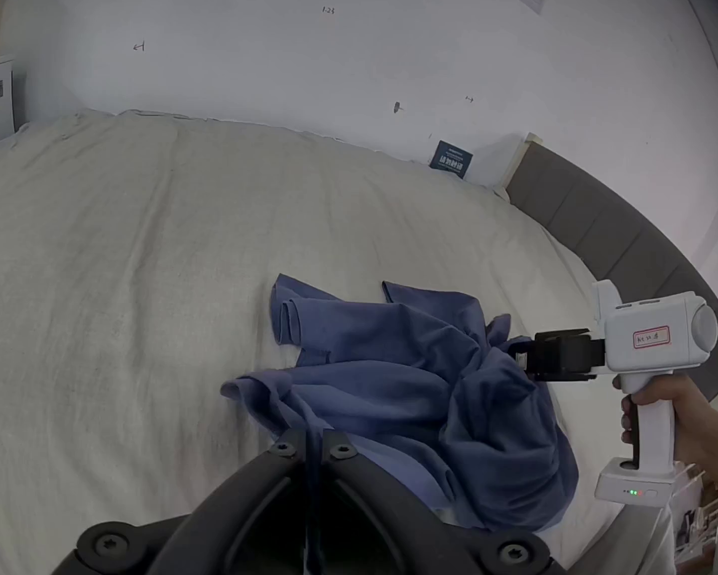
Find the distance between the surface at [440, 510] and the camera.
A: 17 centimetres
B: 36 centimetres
A
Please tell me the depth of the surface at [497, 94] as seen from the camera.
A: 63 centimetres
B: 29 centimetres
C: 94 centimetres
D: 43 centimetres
C
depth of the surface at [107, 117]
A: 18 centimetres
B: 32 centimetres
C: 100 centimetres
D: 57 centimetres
D
